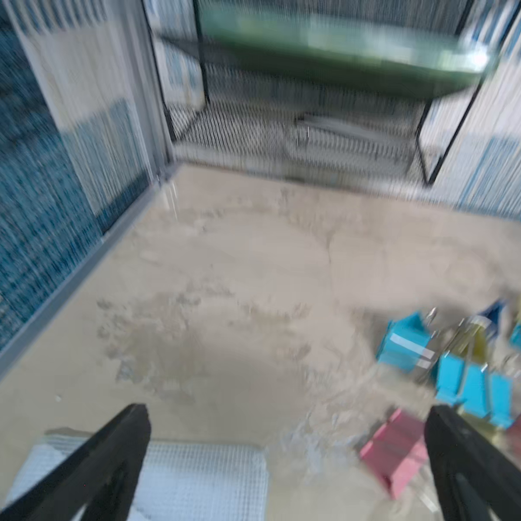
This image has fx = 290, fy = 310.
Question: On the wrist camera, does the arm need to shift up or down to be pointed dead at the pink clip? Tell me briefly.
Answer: That's a move down.

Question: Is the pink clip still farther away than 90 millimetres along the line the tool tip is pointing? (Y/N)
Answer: N

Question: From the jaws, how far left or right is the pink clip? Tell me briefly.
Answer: It's 77 millimetres to the right.

